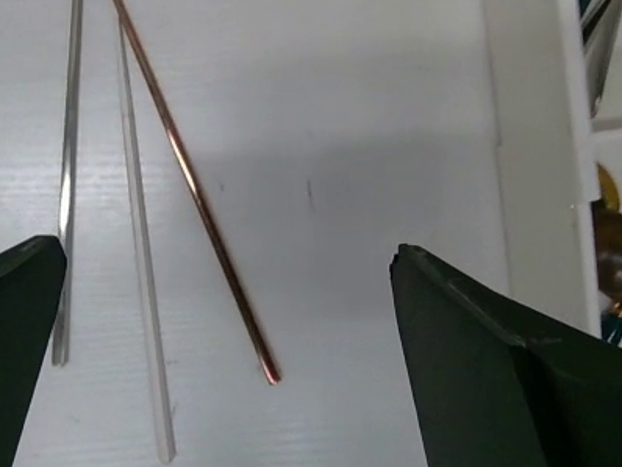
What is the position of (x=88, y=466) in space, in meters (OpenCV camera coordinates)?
(-0.119, 0.124, 0.325)

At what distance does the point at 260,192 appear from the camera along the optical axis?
1.033 ft

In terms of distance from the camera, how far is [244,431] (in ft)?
1.085

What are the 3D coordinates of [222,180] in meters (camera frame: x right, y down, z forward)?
(-0.046, -0.027, 0.312)

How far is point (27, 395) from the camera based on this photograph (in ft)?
0.417

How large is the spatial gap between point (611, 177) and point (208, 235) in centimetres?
20.8

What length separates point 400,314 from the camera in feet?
0.486

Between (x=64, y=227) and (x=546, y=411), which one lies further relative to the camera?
(x=64, y=227)

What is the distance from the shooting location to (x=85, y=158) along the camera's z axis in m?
0.304

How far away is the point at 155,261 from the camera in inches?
12.38

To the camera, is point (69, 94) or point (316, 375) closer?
point (69, 94)

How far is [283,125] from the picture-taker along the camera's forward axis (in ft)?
1.022

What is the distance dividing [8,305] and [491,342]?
8.7cm

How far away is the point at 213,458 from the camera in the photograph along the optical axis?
1.086 feet

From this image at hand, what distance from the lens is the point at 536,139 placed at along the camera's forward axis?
270 millimetres

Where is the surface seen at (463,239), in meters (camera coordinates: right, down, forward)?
(0.078, 0.003, 0.328)

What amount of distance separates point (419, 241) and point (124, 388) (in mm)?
173

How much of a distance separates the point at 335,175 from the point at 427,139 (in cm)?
5.1

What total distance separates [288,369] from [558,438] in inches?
10.26

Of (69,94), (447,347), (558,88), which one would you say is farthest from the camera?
(69,94)

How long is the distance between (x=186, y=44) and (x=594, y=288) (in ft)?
0.699

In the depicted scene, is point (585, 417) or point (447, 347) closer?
point (585, 417)

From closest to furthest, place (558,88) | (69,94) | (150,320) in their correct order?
(558,88)
(69,94)
(150,320)
